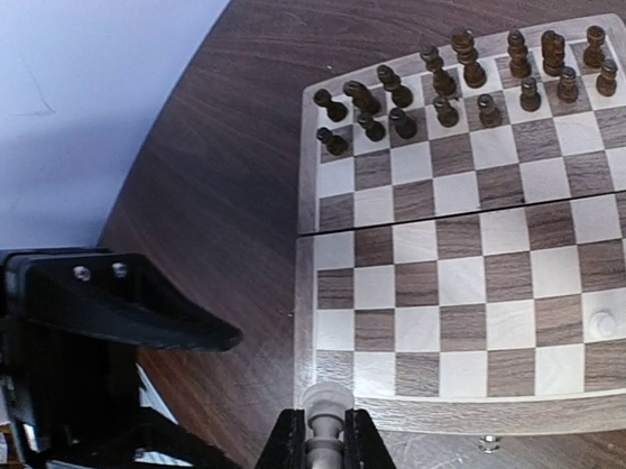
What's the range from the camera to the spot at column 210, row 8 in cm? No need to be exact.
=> 54
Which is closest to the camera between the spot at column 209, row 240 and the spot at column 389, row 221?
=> spot at column 389, row 221
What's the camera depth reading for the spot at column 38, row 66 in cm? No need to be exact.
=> 40
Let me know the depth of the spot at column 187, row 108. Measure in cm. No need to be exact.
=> 49
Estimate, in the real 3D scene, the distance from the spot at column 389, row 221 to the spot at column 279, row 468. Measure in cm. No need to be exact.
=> 21
